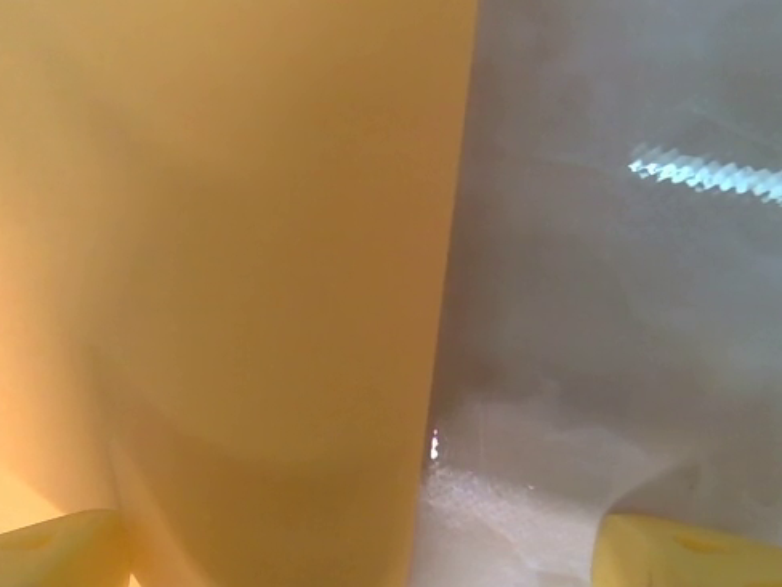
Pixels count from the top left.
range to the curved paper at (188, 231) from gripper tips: 52 mm
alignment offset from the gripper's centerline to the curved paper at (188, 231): 24 mm left / 44 mm up
